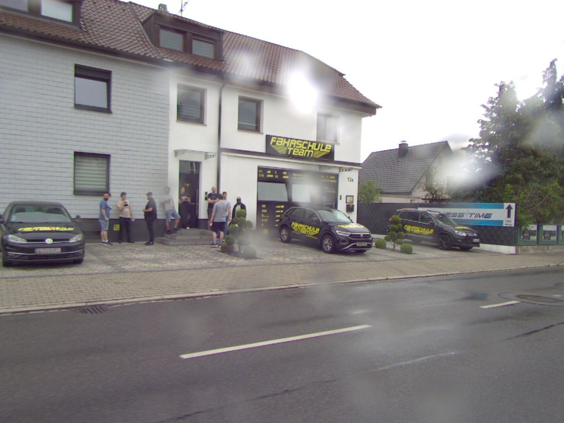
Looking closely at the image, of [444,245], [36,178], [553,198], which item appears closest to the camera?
[36,178]

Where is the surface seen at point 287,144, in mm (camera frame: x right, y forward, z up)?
(227, 19301, 2917)

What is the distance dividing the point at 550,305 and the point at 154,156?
12.7 metres

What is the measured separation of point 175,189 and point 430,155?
3020cm

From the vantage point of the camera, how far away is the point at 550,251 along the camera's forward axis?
20163mm

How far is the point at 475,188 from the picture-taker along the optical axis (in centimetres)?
2216

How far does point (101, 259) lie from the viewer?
10396 mm

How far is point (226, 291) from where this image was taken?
8.32 meters

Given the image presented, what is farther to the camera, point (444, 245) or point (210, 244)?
point (444, 245)

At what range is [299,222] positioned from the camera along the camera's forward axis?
53.4 feet

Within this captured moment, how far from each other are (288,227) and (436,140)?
29.0m

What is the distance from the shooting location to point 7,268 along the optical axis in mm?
8607

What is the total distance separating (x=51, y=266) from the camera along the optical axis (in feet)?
29.7

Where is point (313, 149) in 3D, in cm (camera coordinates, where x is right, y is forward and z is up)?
(148, 2026, 283)

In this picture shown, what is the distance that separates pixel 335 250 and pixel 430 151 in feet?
93.8

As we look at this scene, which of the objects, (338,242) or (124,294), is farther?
(338,242)

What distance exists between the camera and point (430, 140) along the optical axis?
137 ft

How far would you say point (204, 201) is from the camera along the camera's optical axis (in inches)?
665

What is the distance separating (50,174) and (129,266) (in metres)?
6.00

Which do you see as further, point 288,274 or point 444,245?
point 444,245

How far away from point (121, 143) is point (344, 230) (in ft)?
28.0

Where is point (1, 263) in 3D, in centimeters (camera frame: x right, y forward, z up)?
(-637, 900, -113)

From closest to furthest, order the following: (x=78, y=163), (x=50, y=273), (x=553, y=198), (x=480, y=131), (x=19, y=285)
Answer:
(x=19, y=285) < (x=50, y=273) < (x=78, y=163) < (x=553, y=198) < (x=480, y=131)
